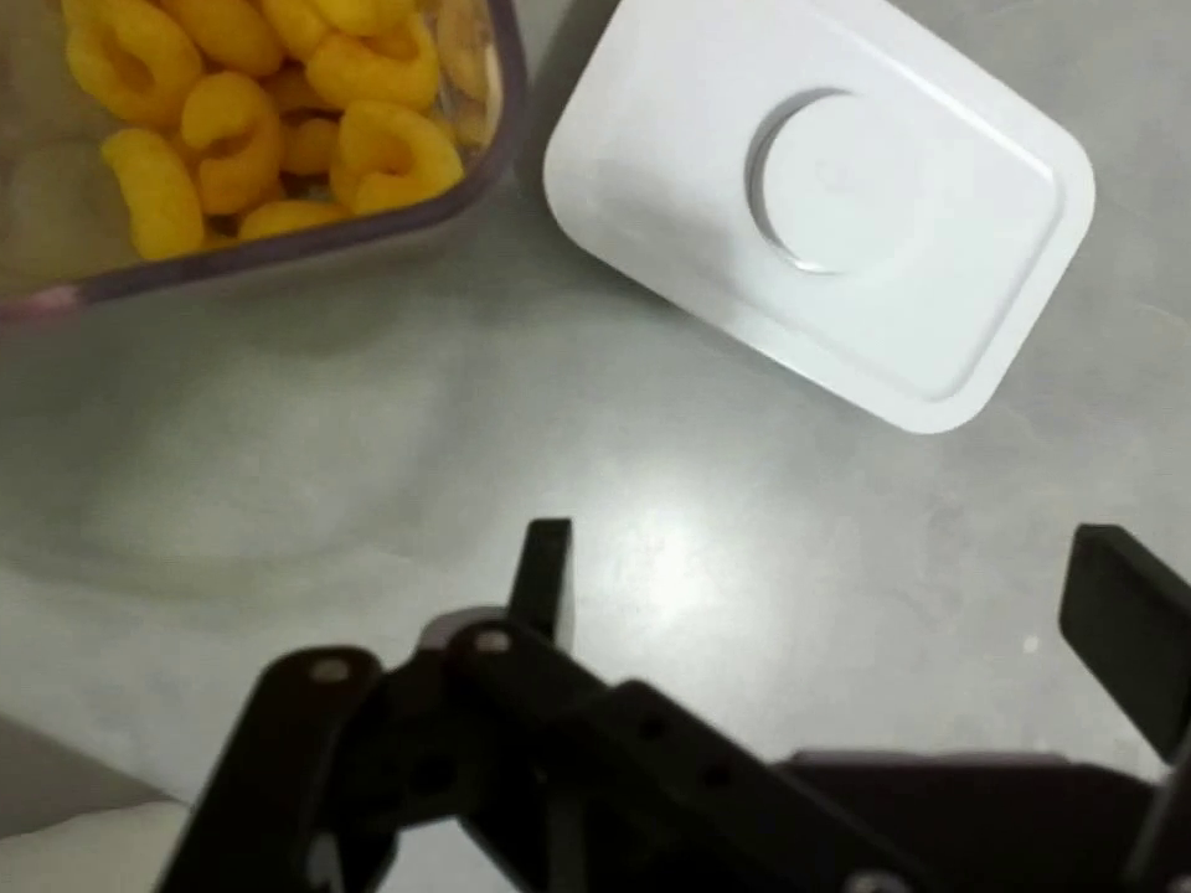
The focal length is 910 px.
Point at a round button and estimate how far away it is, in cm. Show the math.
Pixel: (835, 177)
Edge pixels: (777, 246), (901, 127)
Size in the image = √((901 − 777)² + (246 − 127)²) = 172 px
Real size ≈ 5.8 cm
Distance from the camera = focal length × real size ÷ size in the image = 910 × 5.8 ÷ 172 = 30.7 cm
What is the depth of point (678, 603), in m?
0.32
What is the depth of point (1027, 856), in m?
0.08
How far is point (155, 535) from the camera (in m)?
0.28
